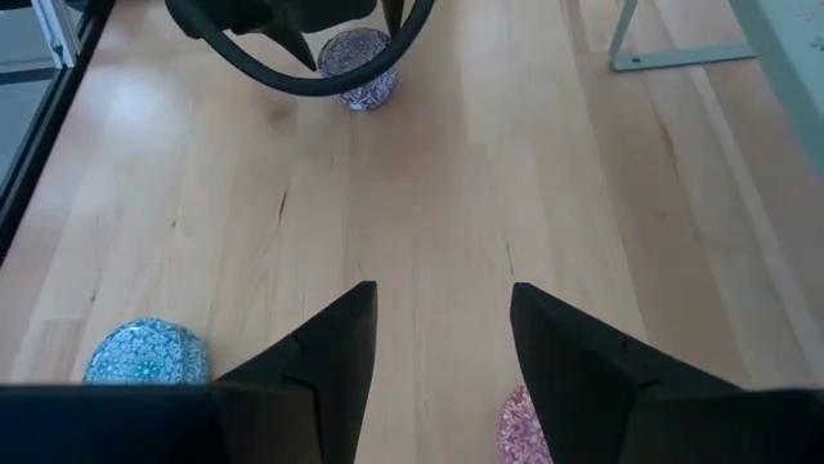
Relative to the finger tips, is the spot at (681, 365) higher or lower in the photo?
The spot at (681, 365) is lower in the photo.
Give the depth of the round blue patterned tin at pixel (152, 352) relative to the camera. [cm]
The depth is 23.7 cm.
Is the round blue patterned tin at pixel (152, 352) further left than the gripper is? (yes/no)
yes
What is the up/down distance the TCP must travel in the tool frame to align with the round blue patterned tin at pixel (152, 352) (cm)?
Roughly 9.4 cm down.
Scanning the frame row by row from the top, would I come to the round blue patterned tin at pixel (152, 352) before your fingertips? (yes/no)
No.
